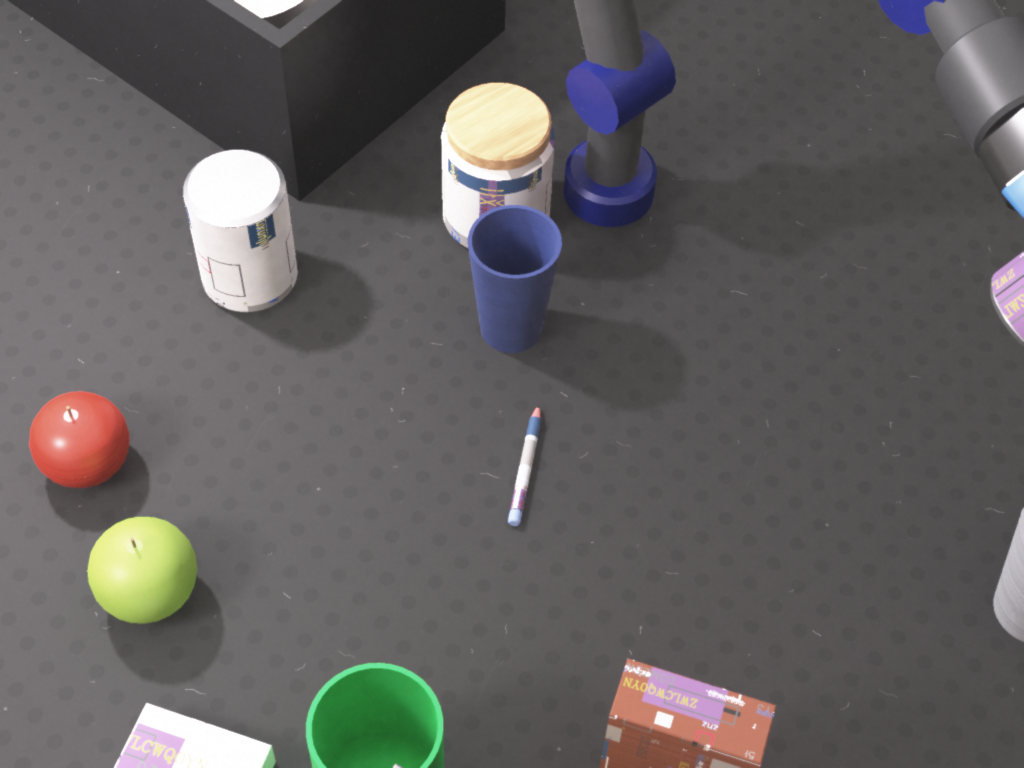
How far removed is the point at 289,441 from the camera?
119.1 cm

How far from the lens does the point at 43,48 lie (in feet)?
4.62

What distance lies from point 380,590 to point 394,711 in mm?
115

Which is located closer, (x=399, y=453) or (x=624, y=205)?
(x=399, y=453)

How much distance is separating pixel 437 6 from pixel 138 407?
0.41 m

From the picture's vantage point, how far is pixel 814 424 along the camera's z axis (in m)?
1.21

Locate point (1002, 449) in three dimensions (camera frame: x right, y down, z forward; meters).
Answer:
(0.362, 0.048, 1.202)

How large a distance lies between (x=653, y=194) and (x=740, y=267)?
0.09 meters

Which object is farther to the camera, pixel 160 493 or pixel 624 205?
pixel 624 205

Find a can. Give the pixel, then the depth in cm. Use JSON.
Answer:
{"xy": [241, 230], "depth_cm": 117.0}

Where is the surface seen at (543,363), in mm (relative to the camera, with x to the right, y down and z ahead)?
(24, -16, 1235)

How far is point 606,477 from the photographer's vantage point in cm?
118.0

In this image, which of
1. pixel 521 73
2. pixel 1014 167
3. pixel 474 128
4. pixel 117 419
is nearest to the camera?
pixel 1014 167

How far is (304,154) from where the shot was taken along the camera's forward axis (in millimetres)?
1285

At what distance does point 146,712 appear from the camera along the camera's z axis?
40.97 inches

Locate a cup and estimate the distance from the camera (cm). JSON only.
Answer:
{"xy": [513, 252], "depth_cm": 121.8}

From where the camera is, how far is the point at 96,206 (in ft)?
4.30

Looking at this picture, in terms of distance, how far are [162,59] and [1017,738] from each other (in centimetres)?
82.5

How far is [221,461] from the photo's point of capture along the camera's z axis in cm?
118.0
